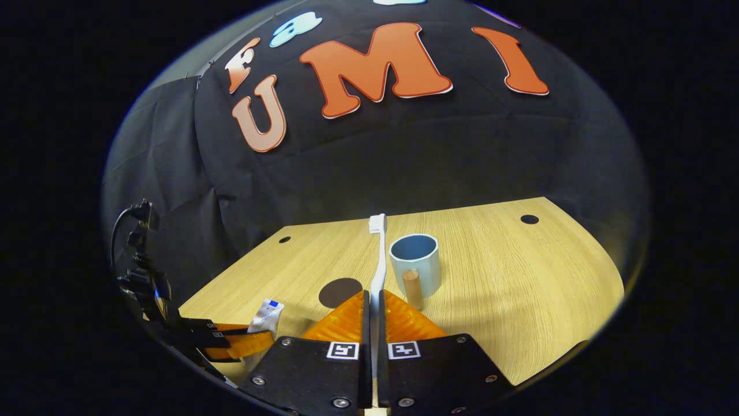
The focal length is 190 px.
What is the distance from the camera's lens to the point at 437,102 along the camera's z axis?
36.8 cm

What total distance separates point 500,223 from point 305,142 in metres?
0.66

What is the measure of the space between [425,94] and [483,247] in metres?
0.44

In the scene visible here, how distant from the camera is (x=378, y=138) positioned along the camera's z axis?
0.49 m

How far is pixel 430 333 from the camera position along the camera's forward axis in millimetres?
79

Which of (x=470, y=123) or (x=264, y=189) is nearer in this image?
(x=470, y=123)

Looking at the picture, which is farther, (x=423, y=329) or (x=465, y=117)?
(x=465, y=117)

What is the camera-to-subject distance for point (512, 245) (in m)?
0.32

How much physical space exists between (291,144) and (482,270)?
0.69 m

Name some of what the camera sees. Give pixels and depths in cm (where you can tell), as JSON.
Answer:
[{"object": "cup", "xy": [416, 262], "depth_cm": 25.8}, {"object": "coaster", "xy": [340, 291], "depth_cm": 36.0}, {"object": "toothpaste", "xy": [265, 315]}, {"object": "toothbrush", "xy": [382, 261]}]

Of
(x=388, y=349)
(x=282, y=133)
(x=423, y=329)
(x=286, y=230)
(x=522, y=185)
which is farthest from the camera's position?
(x=286, y=230)

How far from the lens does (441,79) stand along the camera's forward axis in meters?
0.32

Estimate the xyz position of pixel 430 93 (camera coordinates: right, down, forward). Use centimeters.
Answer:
(14.9, -33.8, 35.6)

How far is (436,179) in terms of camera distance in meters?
0.53

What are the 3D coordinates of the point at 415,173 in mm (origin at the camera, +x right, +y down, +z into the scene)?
(134, -136, 531)

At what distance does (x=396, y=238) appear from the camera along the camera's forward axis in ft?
1.70

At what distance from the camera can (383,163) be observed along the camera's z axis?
538 millimetres

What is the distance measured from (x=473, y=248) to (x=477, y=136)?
1.077 ft
